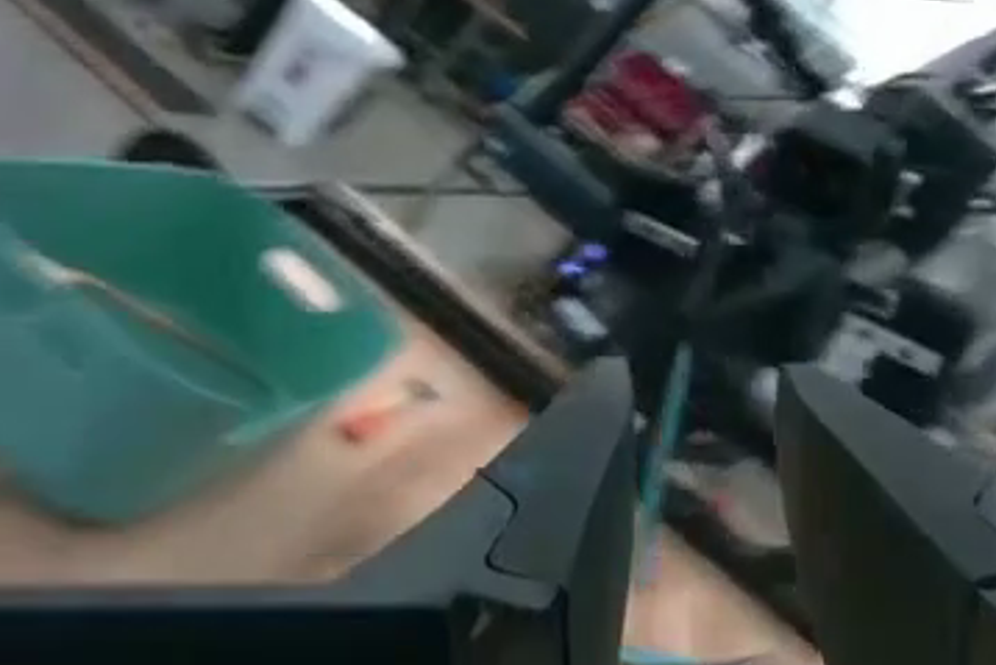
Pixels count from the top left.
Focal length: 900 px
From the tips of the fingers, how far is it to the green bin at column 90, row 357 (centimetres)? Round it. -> 28cm
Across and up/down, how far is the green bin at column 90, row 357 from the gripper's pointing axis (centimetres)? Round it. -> left: 19cm and down: 9cm
